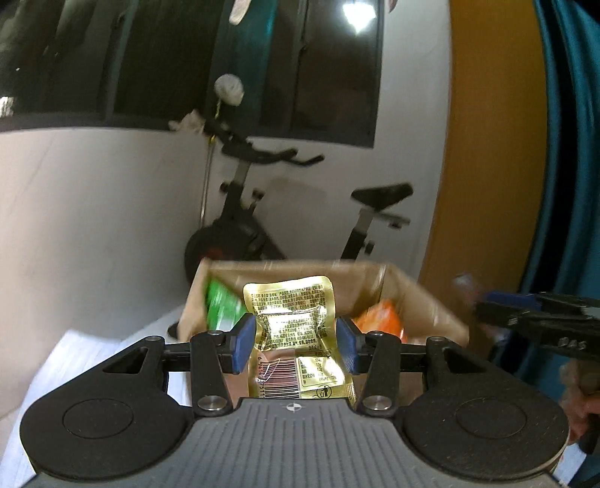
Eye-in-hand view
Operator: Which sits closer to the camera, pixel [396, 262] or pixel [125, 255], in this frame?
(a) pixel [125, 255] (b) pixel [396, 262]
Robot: (a) pixel [125, 255]
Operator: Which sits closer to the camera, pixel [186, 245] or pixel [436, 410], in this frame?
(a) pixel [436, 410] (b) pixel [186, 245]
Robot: (a) pixel [436, 410]
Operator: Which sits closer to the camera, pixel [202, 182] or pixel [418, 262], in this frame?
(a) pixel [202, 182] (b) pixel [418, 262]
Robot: (b) pixel [418, 262]
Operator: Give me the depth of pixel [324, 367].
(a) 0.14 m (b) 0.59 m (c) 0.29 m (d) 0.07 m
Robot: (a) 0.14 m
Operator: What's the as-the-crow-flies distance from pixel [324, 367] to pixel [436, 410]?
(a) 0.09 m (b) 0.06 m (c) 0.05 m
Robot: (a) 0.09 m
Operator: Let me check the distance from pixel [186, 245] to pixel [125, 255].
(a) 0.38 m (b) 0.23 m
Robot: (a) 0.38 m
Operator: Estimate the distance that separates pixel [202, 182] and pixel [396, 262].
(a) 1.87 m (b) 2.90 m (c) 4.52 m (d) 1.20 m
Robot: (d) 1.20 m
